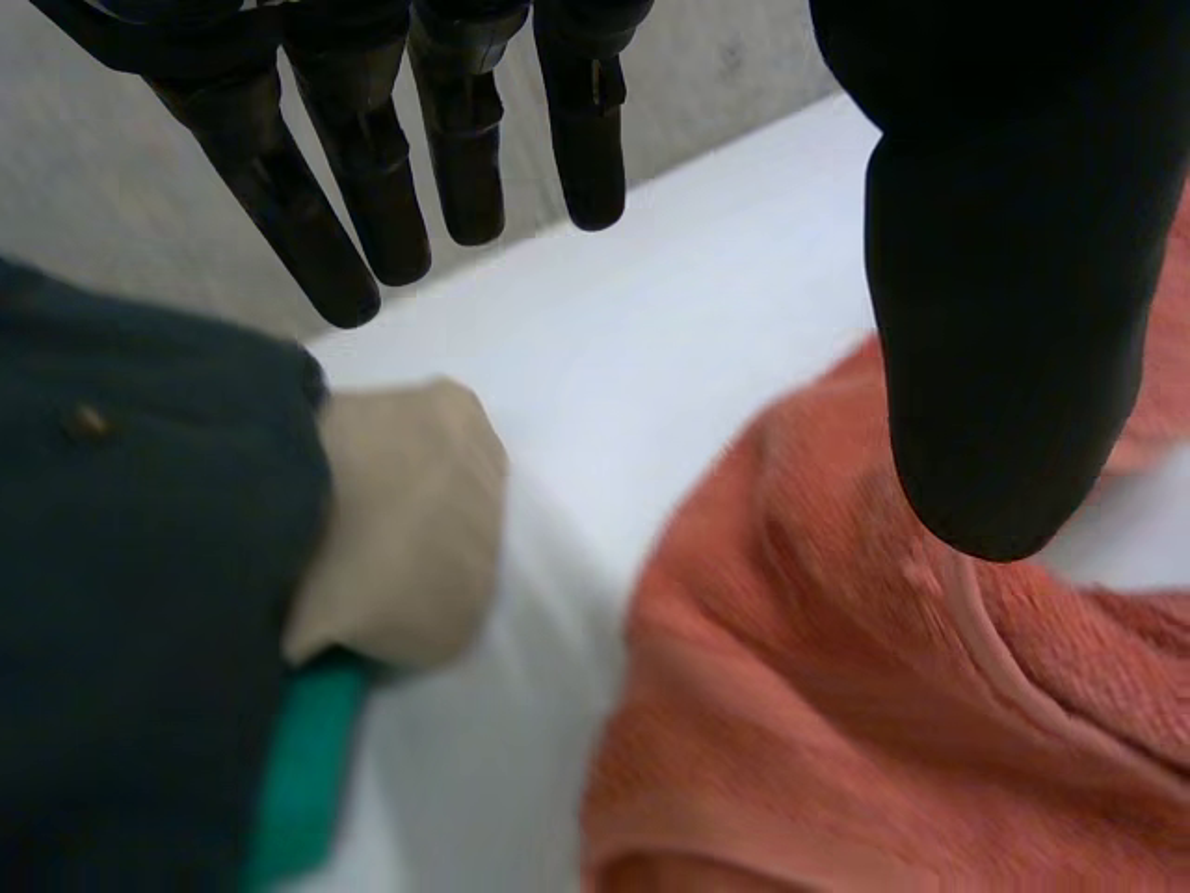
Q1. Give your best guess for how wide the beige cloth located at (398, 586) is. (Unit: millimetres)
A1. 69 millimetres

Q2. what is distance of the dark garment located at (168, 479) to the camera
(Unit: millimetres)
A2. 263 millimetres

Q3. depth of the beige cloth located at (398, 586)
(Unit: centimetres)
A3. 25.8 centimetres

